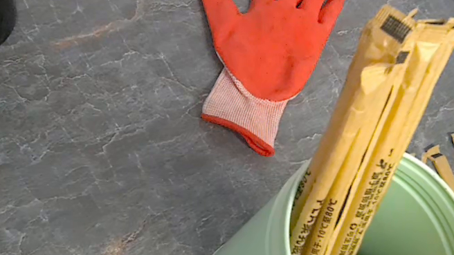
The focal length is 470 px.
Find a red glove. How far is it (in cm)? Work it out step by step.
Location: (268, 40)
Edge pixels: (205, 12), (315, 64)
Span in the image = sqrt((315 - 205)^2 + (64 - 12)^2) = 122 px
Real span: about 10.9 cm
Distance from the camera = focal length * real span / span in the image = 470 * 10.9 / 122 = 42.0 cm
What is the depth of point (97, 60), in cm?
38.5
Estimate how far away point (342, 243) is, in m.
0.23
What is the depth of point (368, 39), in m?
0.18
